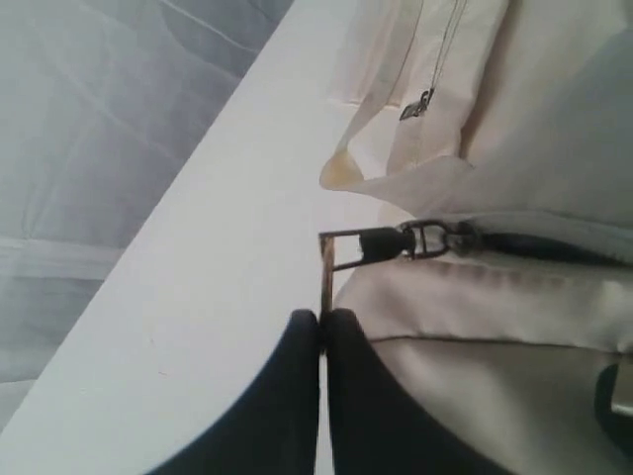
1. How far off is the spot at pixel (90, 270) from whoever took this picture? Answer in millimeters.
Approx. 629 mm
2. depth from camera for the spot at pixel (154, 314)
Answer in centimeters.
Approx. 51.1 cm
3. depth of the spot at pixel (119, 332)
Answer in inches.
Approx. 21.2 in
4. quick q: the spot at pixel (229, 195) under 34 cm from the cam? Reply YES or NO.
NO
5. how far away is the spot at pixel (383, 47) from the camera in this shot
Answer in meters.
Approx. 0.397 m
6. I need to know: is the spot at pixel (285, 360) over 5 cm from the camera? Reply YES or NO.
YES
